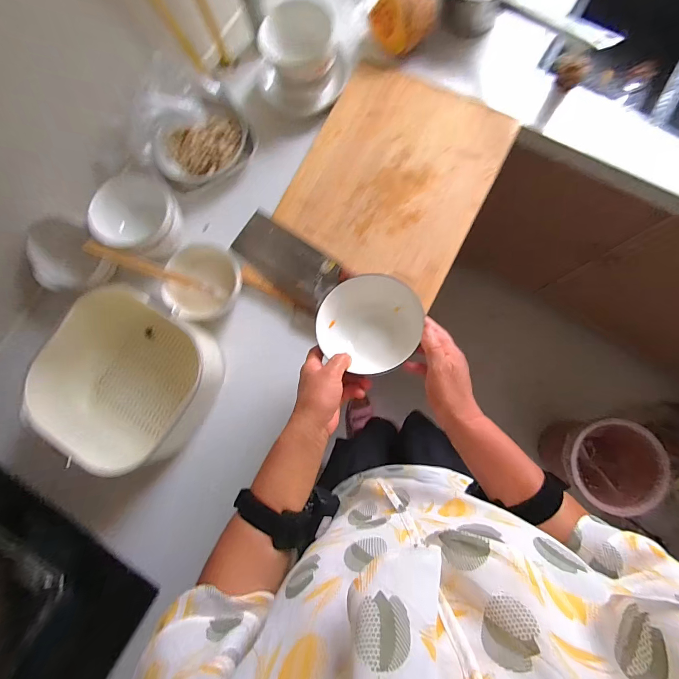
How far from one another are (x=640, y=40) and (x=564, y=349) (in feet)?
4.98

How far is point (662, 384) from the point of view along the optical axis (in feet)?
4.97

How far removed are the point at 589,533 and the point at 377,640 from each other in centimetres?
24.9

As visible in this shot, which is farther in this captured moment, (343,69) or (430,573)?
(343,69)

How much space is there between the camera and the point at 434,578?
19.2 cm

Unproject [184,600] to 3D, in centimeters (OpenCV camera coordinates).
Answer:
(-14.0, 23.5, 30.8)

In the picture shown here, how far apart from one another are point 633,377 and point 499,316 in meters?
0.73

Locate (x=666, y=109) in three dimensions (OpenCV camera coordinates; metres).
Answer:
(0.665, -0.467, 0.667)

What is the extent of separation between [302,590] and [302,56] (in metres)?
0.78

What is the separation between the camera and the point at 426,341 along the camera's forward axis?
393 millimetres

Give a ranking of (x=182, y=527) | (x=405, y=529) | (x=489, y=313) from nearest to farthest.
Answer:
(x=405, y=529), (x=182, y=527), (x=489, y=313)

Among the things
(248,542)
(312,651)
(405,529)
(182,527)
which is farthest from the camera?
(182,527)

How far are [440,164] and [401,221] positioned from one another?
13.1 centimetres

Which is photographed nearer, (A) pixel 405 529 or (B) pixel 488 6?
(A) pixel 405 529

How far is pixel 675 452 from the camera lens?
4.094 feet

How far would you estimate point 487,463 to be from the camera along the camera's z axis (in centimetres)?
34.8

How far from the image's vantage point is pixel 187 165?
2.128 ft

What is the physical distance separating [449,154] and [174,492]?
77.2 centimetres

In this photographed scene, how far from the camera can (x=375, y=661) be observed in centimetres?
15.6

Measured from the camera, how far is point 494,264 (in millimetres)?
2015

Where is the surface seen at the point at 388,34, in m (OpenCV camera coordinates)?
(0.094, -0.583, 0.636)

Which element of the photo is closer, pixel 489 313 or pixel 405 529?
pixel 405 529

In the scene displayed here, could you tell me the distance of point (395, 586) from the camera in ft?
0.60
